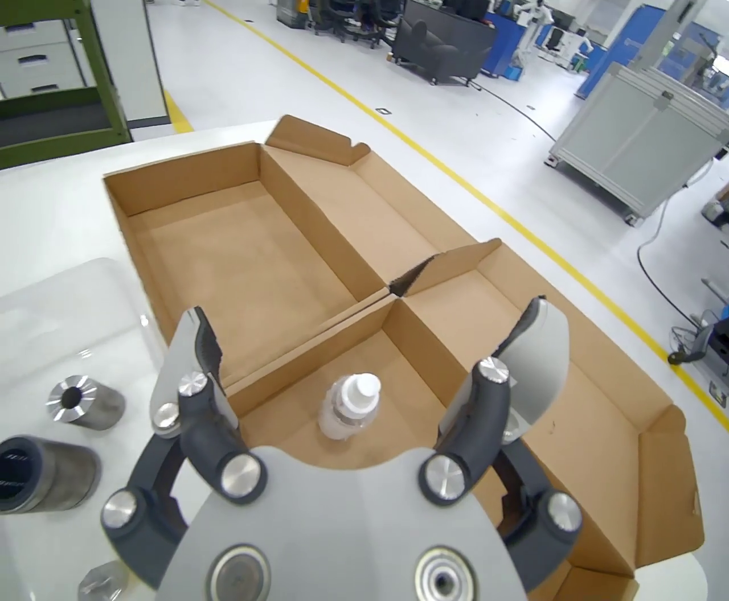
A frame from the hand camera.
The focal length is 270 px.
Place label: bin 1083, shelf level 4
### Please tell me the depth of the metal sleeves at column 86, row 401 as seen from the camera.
roughly 8.1 inches

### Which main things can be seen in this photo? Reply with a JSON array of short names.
["cardboard boxes", "bottle", "metal cylinders", "clear plastic tray", "robot gripper", "white table", "armchair", "grey cabinet", "green frame", "yellow floor line"]

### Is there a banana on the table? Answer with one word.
No

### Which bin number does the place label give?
Bin 1083

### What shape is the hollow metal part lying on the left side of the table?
It is a cylinder with a round hole in its end.

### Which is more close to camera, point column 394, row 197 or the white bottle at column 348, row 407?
the white bottle at column 348, row 407

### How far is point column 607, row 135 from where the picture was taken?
roughly 69.0 inches

